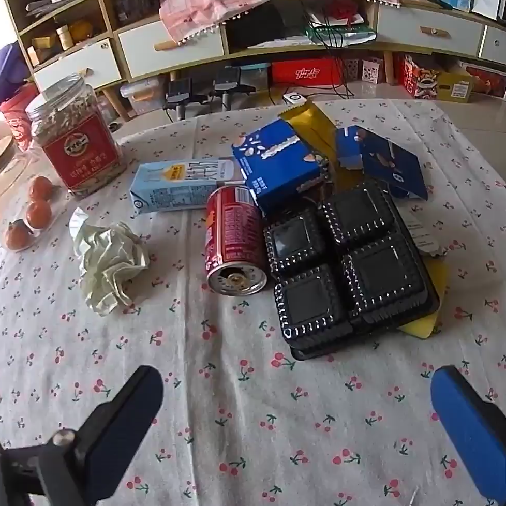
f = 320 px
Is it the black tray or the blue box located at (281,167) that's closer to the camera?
black tray

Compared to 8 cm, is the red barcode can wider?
No.

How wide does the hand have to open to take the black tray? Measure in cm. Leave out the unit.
10.1

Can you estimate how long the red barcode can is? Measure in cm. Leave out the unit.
9.3

